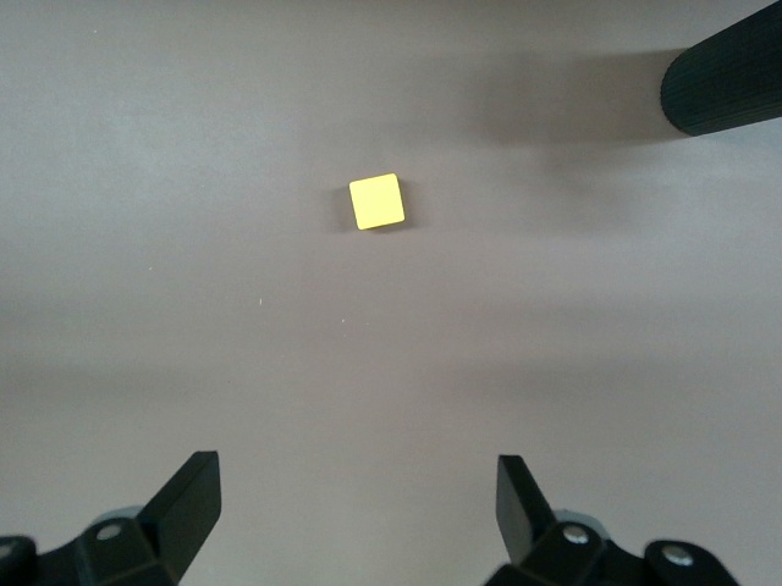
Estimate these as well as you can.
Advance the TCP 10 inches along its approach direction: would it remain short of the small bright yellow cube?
Yep.
